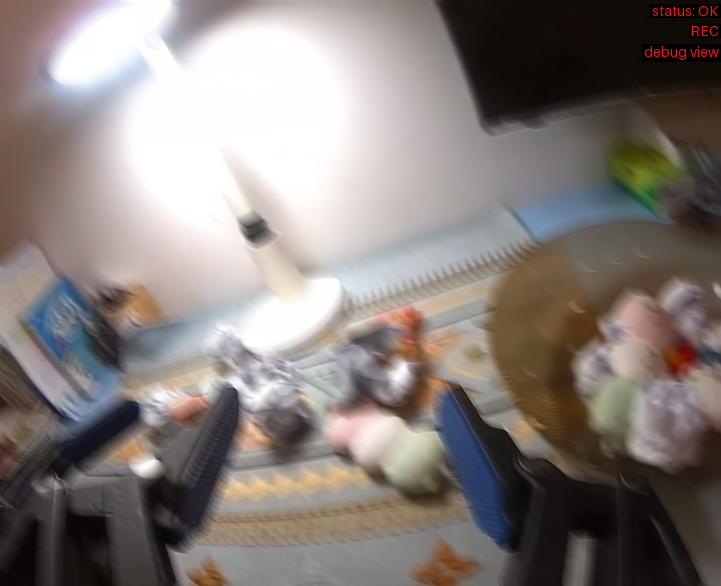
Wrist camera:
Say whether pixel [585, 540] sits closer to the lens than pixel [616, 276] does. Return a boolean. True
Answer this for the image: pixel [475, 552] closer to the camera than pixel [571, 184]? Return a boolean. True
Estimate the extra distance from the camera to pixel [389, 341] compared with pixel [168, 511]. Approximately 10.6 in.
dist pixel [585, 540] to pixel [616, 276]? Approximately 9.4 in.
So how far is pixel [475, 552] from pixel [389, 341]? Approximately 7.8 in.
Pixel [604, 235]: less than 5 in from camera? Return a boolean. False
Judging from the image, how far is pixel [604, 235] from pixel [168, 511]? Approximately 14.8 in.
